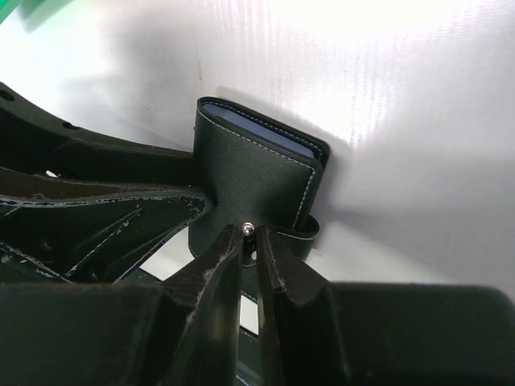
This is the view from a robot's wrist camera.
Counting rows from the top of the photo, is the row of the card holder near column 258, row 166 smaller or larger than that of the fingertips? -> smaller
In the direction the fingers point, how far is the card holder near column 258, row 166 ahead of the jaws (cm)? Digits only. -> 2.3
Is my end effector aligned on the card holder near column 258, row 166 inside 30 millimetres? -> yes
